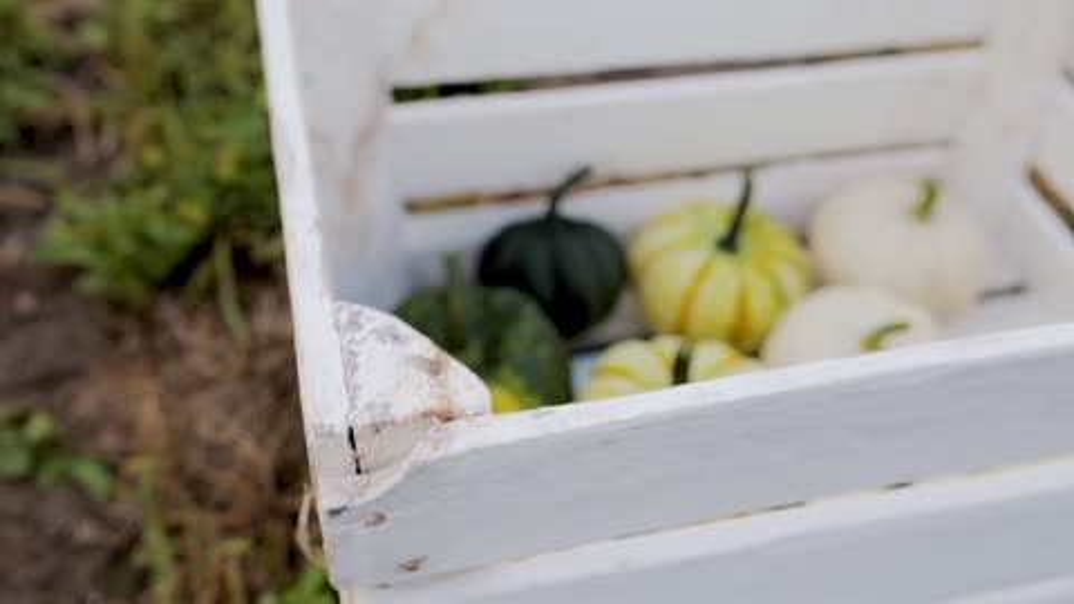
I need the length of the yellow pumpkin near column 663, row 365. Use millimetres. 81
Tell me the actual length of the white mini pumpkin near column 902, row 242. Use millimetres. 94
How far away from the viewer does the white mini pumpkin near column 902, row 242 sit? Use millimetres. 1026
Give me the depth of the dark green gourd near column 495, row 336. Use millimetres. 967
